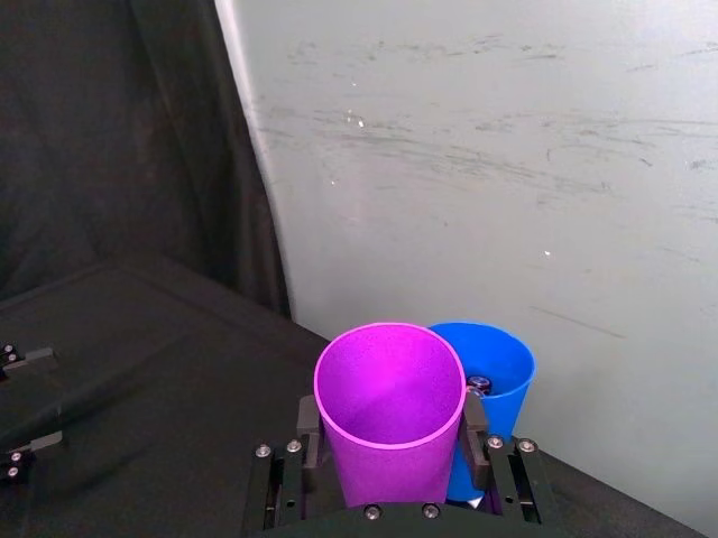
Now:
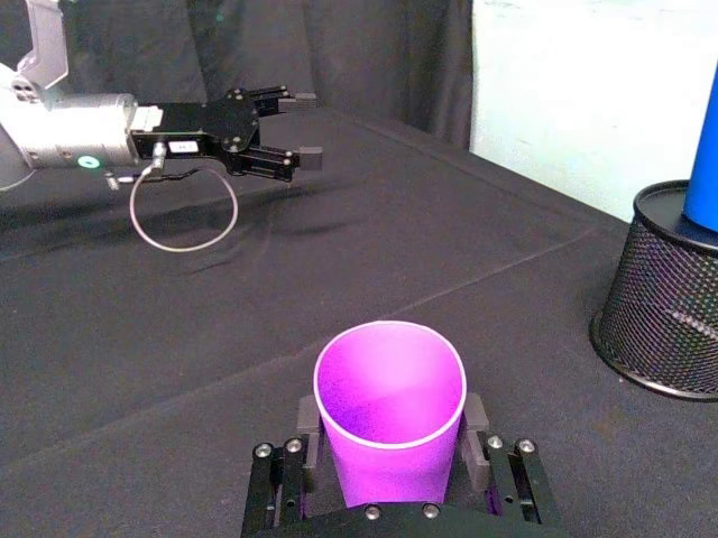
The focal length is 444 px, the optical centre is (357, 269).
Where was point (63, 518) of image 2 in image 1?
out of view
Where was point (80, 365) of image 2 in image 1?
out of view
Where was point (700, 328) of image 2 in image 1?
out of view
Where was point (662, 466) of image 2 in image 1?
out of view
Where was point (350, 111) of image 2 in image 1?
[140, 263]
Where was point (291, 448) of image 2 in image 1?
on the gripper
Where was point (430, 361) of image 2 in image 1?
moved
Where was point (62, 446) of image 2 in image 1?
out of view
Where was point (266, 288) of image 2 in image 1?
out of view
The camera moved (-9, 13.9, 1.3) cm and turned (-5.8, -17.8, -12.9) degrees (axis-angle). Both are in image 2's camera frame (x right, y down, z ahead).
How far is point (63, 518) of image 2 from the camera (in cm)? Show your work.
Same point in image 1: out of view, so can't triangulate
Estimated depth: about 21.1 cm
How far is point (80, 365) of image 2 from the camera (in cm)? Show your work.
Same point in image 1: out of view, so can't triangulate
Estimated depth: about 29.7 cm
